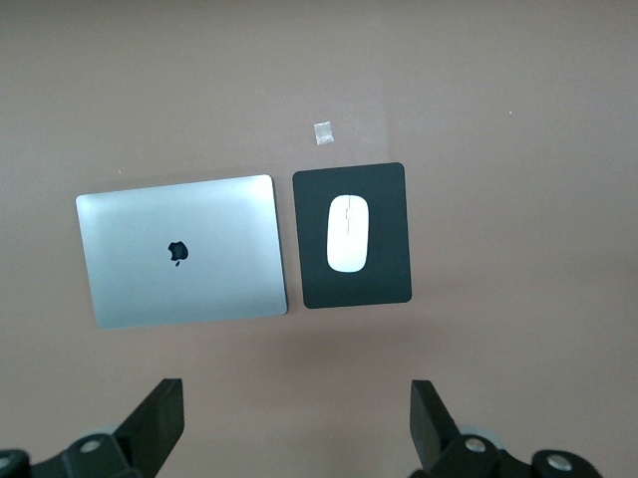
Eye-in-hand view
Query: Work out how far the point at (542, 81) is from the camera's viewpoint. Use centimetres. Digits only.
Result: 53.0
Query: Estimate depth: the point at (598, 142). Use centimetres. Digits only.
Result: 53.6
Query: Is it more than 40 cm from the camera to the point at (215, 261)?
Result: yes
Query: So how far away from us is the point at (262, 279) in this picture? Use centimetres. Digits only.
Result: 57.5
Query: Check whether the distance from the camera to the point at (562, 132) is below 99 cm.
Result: yes
